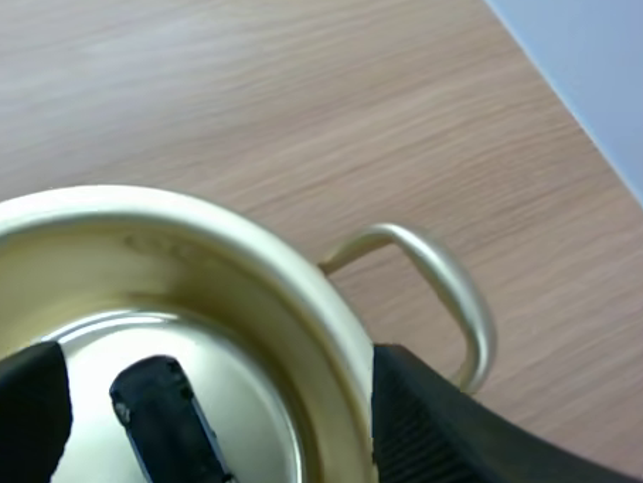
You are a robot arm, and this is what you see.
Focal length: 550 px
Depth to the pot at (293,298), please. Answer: 6.1 in
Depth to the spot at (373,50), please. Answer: 11.0 in
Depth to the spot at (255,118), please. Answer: 10.0 in
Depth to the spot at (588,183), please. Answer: 10.5 in
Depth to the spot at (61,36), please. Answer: 10.1 in
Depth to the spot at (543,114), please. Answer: 10.9 in
